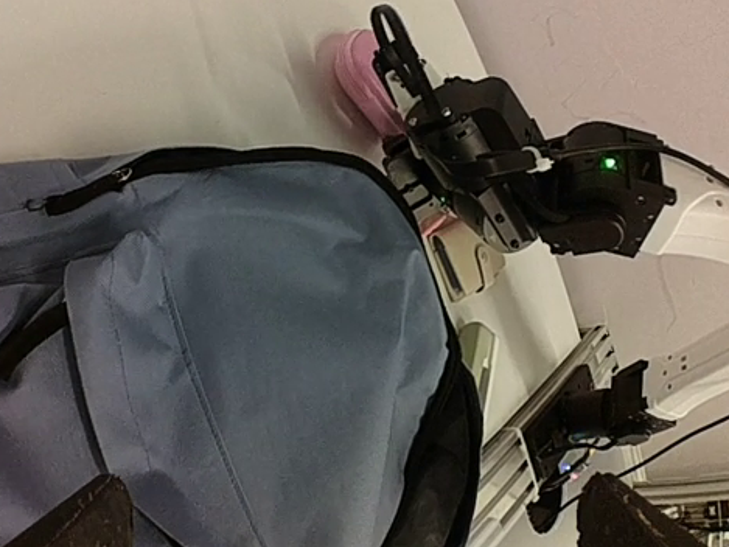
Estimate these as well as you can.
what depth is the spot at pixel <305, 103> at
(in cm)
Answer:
46.7cm
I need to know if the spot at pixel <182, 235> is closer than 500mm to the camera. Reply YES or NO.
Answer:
YES
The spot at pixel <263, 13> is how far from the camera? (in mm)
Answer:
456mm
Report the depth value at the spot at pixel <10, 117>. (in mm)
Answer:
281mm
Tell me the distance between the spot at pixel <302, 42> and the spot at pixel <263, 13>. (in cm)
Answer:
4.9cm
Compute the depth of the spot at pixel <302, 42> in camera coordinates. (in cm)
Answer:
48.3cm
